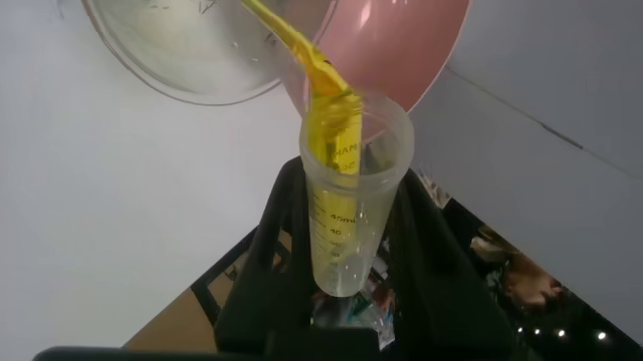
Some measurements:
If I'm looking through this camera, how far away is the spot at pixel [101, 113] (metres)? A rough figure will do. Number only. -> 0.19
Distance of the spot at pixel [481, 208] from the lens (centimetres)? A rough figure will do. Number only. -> 57
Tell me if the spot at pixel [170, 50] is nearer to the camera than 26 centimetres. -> yes
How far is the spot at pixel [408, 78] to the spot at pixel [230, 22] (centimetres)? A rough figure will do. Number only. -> 15
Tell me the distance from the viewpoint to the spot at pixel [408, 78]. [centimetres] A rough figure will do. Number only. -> 28
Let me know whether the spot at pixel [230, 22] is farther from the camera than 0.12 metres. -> yes
